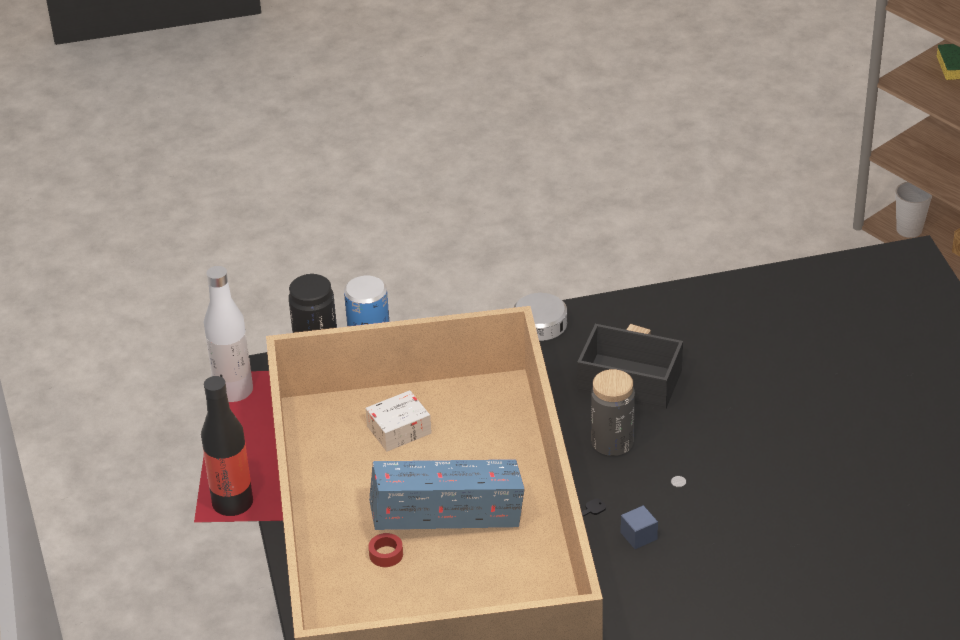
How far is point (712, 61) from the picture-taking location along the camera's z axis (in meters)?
5.014

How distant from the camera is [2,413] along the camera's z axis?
3163 millimetres

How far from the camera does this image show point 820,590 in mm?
2899

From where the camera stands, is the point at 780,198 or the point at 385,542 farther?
the point at 780,198

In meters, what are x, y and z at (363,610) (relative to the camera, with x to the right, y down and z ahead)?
(-0.159, 0.398, 2.893)

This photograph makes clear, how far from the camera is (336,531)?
300.9 centimetres

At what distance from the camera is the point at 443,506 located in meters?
2.951

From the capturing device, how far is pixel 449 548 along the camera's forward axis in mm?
2976

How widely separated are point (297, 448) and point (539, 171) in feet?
5.559

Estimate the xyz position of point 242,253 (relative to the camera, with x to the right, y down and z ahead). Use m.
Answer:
(-0.507, -0.142, 4.512)

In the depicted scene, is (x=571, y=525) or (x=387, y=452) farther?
(x=387, y=452)

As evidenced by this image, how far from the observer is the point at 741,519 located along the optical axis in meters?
3.006

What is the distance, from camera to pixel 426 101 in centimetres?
492.5

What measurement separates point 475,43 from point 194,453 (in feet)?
4.934

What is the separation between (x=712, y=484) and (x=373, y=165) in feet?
6.129

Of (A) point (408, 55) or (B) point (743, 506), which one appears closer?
(B) point (743, 506)

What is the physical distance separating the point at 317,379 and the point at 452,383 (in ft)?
0.678
